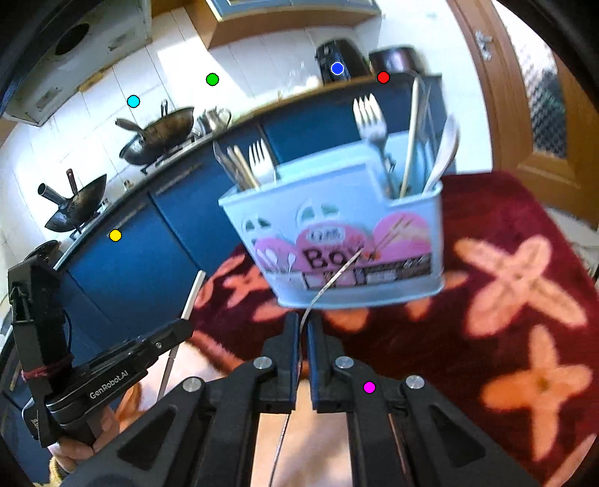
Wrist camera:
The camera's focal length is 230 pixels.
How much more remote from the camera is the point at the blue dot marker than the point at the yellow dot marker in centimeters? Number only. 33
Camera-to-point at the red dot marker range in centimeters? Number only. 71
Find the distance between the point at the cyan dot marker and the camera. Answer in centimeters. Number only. 68
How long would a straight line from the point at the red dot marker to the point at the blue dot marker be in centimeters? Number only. 26
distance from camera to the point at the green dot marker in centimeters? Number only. 83
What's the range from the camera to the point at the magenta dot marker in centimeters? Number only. 7
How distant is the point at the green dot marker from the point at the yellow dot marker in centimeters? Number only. 91
